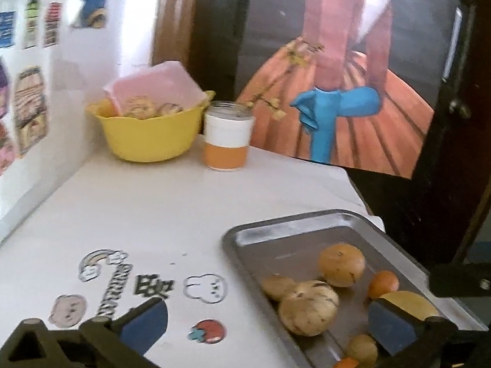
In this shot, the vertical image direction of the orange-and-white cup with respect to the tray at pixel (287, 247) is up.
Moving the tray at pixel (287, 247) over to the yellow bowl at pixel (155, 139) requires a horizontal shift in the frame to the left.
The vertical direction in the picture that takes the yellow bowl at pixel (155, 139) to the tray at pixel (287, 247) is down.
